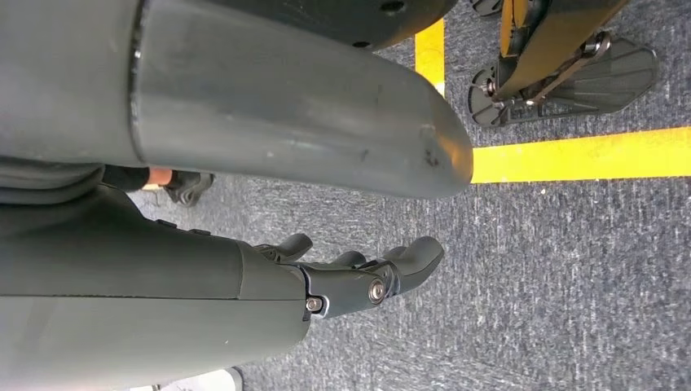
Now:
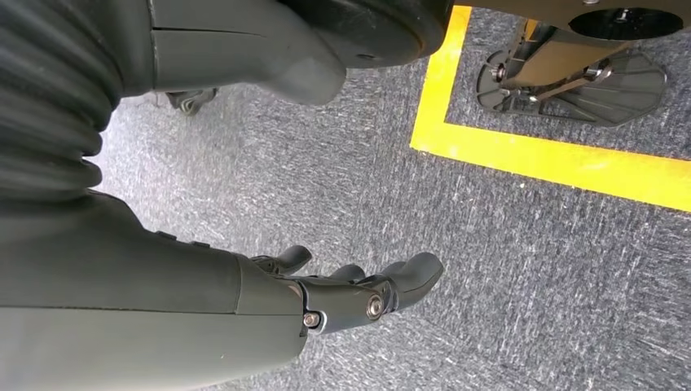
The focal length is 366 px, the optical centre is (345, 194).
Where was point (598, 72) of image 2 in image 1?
[597, 46]
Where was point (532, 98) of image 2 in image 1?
[529, 102]
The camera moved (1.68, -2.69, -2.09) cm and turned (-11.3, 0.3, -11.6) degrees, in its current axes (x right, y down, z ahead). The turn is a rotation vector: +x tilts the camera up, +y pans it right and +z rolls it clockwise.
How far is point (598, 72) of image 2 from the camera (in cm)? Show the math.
Match in image 1: (597, 46)
Lens distortion: small
Corrected for the turn = (597, 46) rotated by (11.3, -0.3, 11.6) degrees = (652, 16)
Parallax in y = 16 − 72 = -56 px
Pixels from centre = 16 − 194 = -178 px
Depth = (focal length × move down − pixels from centre × move ahead) ÷ parallax = (366 × (-2.69) − (-178) × (-2.09)) ÷ (-56) = (-984.54 − 372.02) ÷ (-56) = -1356.56 ÷ (-56) = 24.2 cm
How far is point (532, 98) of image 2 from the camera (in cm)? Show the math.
Match in image 1: (529, 102)
Lens distortion: small
Corrected for the turn = (529, 102) rotated by (11.3, -0.3, 11.6) degrees = (561, 64)
Parallax in y = 64 − 98 = -34 px
Pixels from centre = 64 − 194 = -130 px
Depth = (focal length × move down − pixels from centre × move ahead) ÷ parallax = (366 × (-2.69) − (-130) × (-2.09)) ÷ (-34) = (-984.54 − 271.7) ÷ (-34) = -1256.24 ÷ (-34) = 36.9 cm
